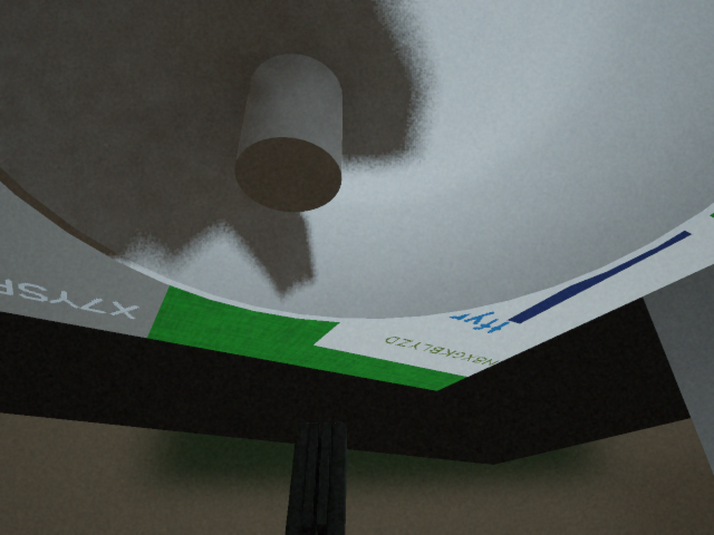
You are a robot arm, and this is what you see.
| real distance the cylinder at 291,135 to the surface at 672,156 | 8.6 centimetres. |
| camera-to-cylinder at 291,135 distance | 8.8 centimetres. |
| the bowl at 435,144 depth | 12.4 centimetres. |
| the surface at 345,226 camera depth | 14.2 centimetres. |
